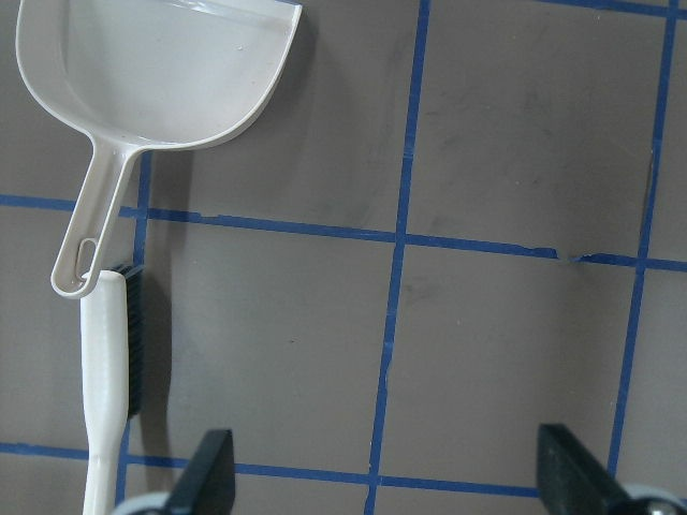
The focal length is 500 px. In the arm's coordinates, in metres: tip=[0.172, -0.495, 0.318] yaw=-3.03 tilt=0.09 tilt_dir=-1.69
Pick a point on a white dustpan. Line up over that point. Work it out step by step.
White dustpan: at (140, 74)
Where the gripper would land: (352, 317)
Error right in the picture: about -0.194 m
Error up in the picture: about 0.229 m
Picture right, in the arm's axes = (cos(yaw), sin(yaw)) = (cos(-3.03), sin(-3.03)) = (-0.994, -0.111)
Picture up, in the arm's axes = (-sin(yaw), cos(yaw)) = (0.111, -0.994)
Move = error right * picture right + error up * picture up = -0.194 * (-0.994, -0.111) + 0.229 * (0.111, -0.994) = (0.218, -0.206) m
Goal = tip + move = (0.172, -0.495) + (0.218, -0.206) = (0.390, -0.701) m
Length of the move = sqrt(0.218^2 + (-0.206)^2) = 0.300 m
Lined up before moving (within 0.02 m)? 0.300 >= 0.02, so no
